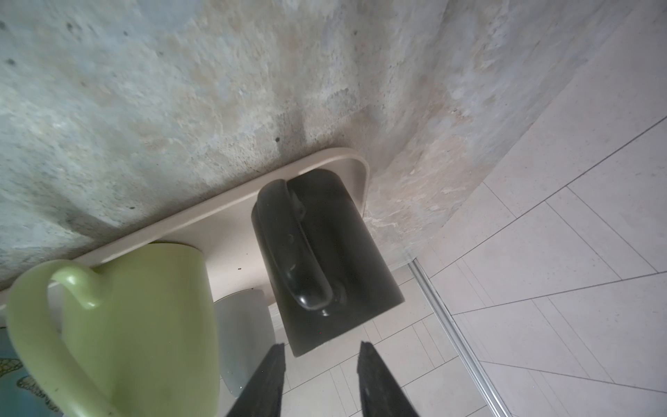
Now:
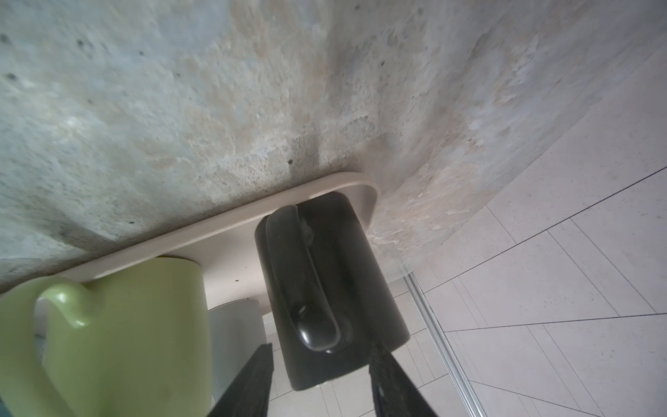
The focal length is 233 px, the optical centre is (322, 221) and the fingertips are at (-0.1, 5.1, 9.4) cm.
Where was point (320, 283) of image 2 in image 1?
[312, 250]
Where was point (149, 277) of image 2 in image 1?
[153, 264]
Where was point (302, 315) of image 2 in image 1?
[295, 276]
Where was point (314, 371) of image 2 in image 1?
[312, 336]
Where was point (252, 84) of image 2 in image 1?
[231, 60]
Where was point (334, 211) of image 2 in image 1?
[324, 186]
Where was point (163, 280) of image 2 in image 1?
[166, 264]
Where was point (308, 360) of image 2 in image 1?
[307, 327]
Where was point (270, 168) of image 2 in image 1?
[258, 146]
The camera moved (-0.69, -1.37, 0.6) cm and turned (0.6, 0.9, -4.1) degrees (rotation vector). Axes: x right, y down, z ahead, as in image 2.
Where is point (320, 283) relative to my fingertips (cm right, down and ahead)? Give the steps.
In image 1: (312, 250)
Lens distortion: small, but non-square pixels can throw off triangulation
Depth ≈ 9.5 cm
Right of the camera = (x - centre x) × depth / focal length = (320 - 322) × 9.5 / 233 = -0.1 cm
Down from the camera = (y - centre y) × depth / focal length = (283 - 221) × 9.5 / 233 = 2.5 cm
From the fingertips = (right, down, depth) - fingertips = (-0.1, 2.5, 9.5) - (-0.1, 5.1, 9.4) = (0.0, -2.6, 0.1) cm
Is that point where the fingertips would close? no
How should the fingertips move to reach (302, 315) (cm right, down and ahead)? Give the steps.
In image 1: (295, 276)
Lens distortion: small
With the camera's turn undone = (295, 276) rotated by (-0.6, -0.9, 4.1) degrees = (287, 276)
Shift in y = 276 - 315 = -39 px
Pixels from centre = 276 - 221 = 55 px
Depth = (focal length × move down - pixels from centre × move ahead) / shift = (233 × (-1.37) - 55 × 0.6) / (-39) = (-319.21 - 33) / (-39) = -352.21 / (-39) = 9.0 cm
Right of the camera ≈ -0.8 cm
Down from the camera ≈ 3.4 cm
From the fingertips = (right, down, depth) - fingertips = (-0.8, 3.4, 9.0) - (-0.1, 5.1, 9.4) = (-0.7, -1.7, -0.4) cm
Is that point where the fingertips would close? maybe
